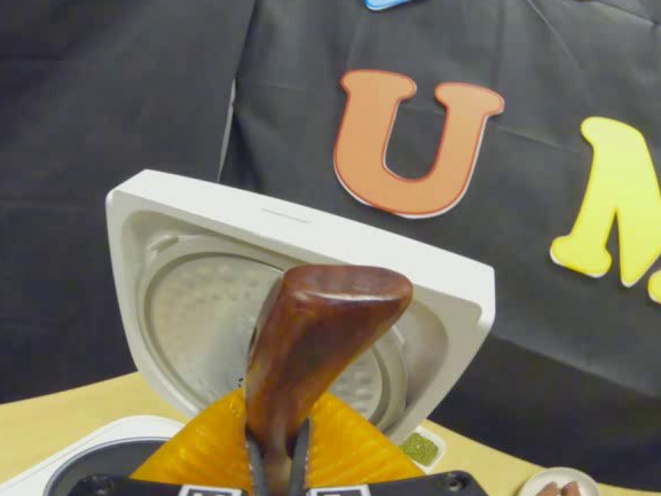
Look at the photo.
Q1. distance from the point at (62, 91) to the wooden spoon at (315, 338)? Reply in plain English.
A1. I'd say 38.7 inches.

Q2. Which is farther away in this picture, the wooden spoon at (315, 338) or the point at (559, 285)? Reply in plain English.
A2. The point at (559, 285) is deeper.

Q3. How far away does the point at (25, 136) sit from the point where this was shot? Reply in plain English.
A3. Somewhere near 24.7 inches.

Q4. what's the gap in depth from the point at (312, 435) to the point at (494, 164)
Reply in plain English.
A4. Just about 20.0 inches.

